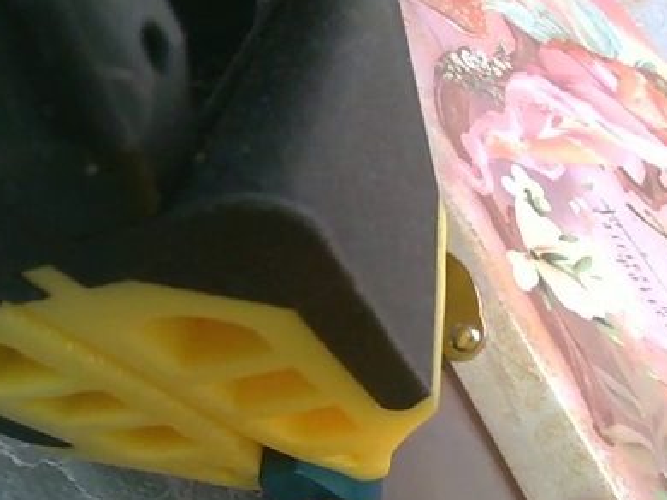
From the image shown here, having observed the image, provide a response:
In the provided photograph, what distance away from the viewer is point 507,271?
4.88 inches

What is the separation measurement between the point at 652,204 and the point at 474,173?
64 millimetres

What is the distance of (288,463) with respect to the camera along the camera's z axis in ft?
0.265

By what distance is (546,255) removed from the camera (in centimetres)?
13.4

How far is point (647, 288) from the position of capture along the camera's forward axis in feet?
0.483

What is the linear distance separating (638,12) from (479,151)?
1.483 ft

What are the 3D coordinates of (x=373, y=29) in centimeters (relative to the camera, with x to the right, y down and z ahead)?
(0.4, -2.1, 6.5)

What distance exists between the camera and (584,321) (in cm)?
12.8

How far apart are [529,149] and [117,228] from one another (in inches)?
5.13

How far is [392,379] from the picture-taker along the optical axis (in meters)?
0.060

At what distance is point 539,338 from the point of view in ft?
0.384

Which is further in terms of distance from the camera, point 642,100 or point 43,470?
point 642,100

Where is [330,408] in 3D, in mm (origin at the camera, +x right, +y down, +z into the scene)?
(0, 17, 71)

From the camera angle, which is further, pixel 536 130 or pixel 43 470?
pixel 536 130

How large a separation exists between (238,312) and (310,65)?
0.020 meters

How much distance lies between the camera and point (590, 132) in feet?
0.589

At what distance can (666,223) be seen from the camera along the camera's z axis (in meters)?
0.171

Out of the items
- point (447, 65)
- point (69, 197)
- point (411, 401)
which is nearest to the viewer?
point (69, 197)

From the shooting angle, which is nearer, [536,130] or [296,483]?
[296,483]

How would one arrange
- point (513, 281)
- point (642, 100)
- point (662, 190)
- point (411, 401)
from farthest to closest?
point (642, 100) → point (662, 190) → point (513, 281) → point (411, 401)

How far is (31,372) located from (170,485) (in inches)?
3.97

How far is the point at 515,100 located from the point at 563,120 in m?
0.017

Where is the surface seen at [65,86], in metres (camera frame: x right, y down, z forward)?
(-0.013, -0.008, 0.033)
